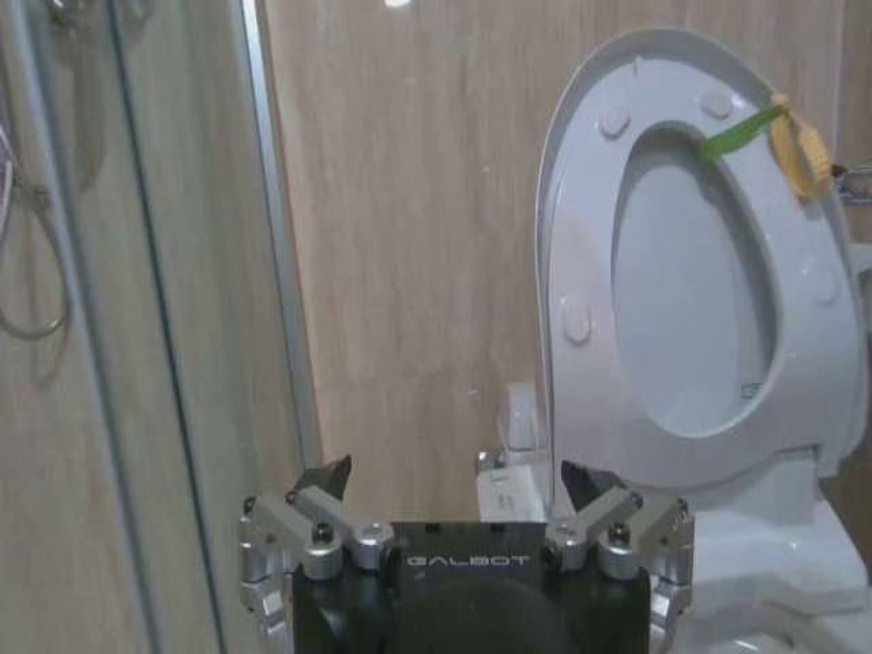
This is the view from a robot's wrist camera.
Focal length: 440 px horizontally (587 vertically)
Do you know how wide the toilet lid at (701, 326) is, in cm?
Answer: Close to 36.9 cm.
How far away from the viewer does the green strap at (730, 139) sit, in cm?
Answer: About 55.1 cm.
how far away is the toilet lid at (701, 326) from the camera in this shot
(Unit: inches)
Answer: Somewhere near 23.7 in.
